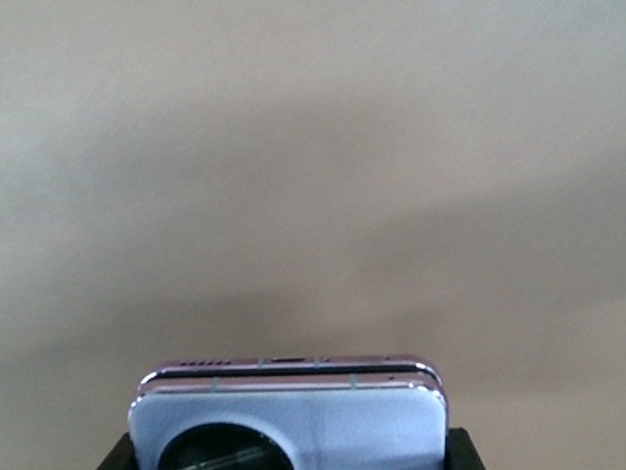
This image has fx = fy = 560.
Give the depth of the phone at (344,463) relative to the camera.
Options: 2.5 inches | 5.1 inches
5.1 inches

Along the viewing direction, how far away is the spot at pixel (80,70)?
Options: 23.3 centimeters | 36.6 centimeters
23.3 centimeters

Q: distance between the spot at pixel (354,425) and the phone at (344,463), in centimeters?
1.0 centimeters

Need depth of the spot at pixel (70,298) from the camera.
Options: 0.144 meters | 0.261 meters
0.261 meters

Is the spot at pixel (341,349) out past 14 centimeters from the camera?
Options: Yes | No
Yes

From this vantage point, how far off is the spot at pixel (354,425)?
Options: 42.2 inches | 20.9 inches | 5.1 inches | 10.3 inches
5.1 inches

